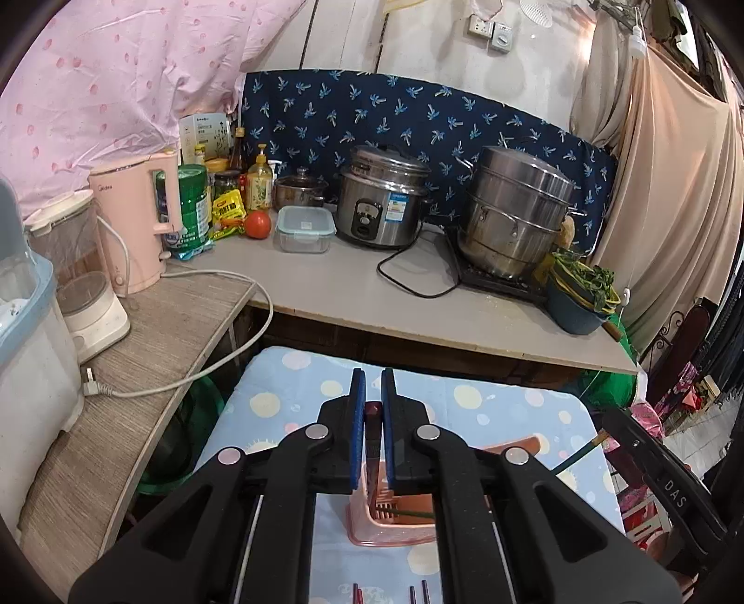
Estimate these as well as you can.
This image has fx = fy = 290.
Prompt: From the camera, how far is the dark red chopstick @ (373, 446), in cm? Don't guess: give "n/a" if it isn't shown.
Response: 11.4

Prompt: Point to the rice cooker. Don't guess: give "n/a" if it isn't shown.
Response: (381, 195)

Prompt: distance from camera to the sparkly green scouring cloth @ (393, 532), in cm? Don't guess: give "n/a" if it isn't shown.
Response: n/a

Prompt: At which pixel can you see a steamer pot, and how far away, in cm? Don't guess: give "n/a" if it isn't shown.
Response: (516, 209), 59.4cm

